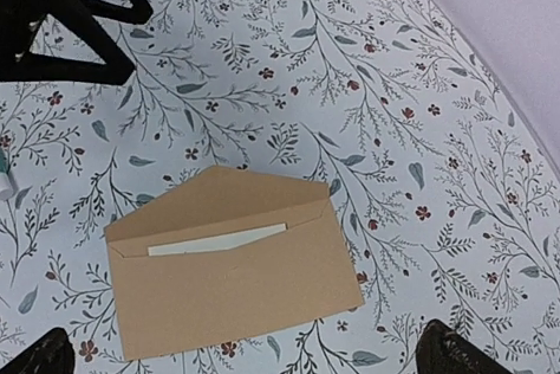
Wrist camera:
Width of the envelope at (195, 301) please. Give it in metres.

roughly 0.152 m

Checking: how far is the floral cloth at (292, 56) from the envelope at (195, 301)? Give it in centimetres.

It's about 30.7 cm.

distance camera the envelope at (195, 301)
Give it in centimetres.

The envelope at (195, 301) sits about 33.2 cm away.

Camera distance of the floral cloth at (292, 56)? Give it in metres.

I'd say 0.486 m.

